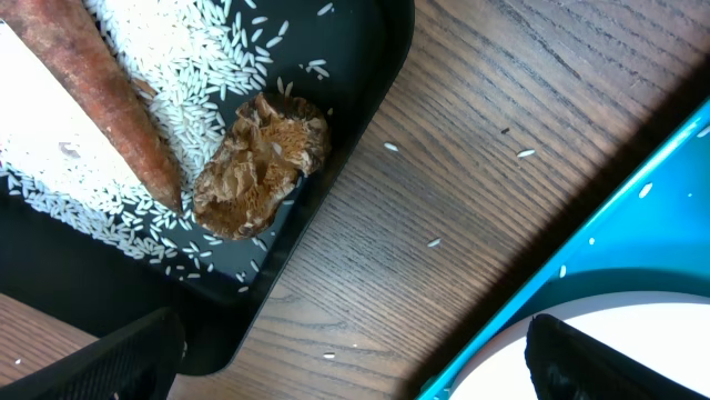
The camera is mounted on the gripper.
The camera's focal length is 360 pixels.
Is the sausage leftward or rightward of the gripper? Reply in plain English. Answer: Should be left.
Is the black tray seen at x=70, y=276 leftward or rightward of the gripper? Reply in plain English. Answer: Should be left.
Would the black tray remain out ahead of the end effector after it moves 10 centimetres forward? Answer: nope
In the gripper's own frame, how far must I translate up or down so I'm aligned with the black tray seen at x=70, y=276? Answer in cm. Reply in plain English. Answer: Shift 3.6 centimetres down.
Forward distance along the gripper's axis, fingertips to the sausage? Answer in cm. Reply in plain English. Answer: 7.0 centimetres or so.
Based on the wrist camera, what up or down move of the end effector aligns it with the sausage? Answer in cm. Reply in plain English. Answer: About 7.2 centimetres up.
